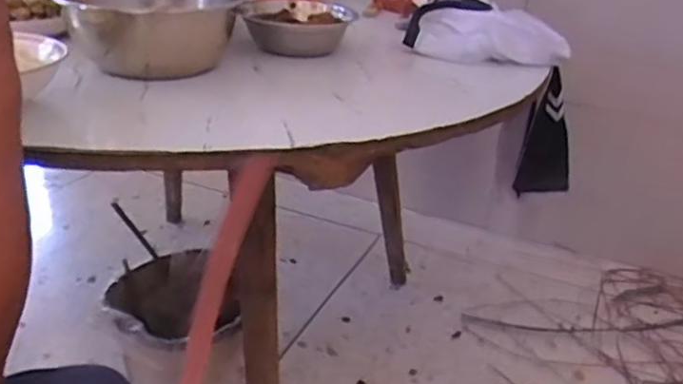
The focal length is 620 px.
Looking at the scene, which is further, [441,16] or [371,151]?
[441,16]

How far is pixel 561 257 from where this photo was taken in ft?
5.233

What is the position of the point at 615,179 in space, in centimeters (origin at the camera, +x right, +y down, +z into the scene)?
(75.9, -3.6, 165.5)

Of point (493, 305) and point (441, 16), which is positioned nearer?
point (441, 16)

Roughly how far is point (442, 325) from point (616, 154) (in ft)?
2.358

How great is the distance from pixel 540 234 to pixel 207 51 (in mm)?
1214

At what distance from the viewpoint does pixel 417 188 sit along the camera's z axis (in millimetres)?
1663

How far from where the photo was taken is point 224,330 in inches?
35.40

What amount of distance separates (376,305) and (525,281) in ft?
1.233

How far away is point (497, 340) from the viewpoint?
4.211 ft

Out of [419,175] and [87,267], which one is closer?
[87,267]

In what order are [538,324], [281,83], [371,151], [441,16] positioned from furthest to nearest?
[538,324]
[441,16]
[281,83]
[371,151]

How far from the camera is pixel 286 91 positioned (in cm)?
83.4

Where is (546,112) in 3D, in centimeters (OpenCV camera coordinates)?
(33.8, -13.1, 99.8)

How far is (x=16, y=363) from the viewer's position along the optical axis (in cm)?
124.2

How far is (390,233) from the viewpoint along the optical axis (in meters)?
1.385

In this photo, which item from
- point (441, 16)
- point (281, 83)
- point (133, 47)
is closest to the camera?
point (133, 47)

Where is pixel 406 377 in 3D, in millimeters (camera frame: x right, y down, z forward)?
(126, 357, 1174)

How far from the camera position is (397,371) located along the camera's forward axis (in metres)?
1.202

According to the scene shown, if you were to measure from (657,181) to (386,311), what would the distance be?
91.1cm

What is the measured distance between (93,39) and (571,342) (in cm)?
106.1

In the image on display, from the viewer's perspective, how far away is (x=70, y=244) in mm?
1543

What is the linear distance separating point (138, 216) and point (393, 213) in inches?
27.04
